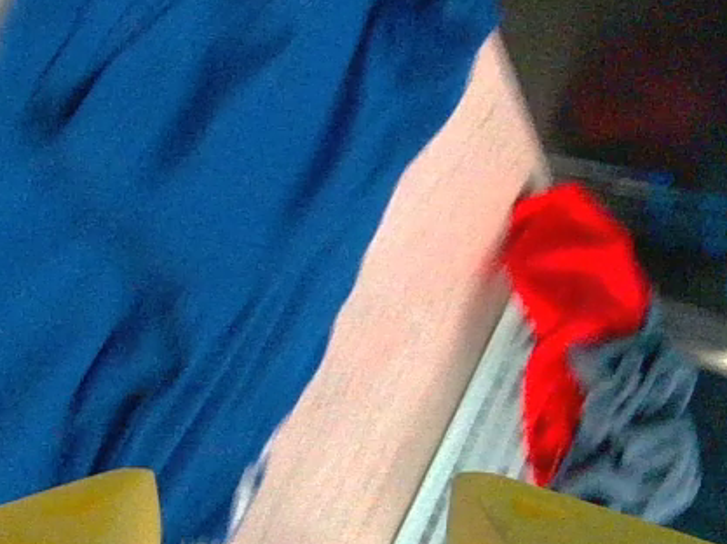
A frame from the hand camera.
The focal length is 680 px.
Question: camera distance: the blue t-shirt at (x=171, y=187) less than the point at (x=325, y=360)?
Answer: Yes.

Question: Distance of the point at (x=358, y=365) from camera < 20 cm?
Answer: No.

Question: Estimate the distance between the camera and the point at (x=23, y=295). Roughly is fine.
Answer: 20 cm.

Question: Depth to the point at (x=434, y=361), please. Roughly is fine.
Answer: 49 cm.

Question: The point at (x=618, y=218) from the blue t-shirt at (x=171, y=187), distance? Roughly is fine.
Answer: 46 cm.

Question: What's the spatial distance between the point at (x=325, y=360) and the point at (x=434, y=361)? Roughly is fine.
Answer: 14 cm.

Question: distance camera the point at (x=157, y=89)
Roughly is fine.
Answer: 22 cm.

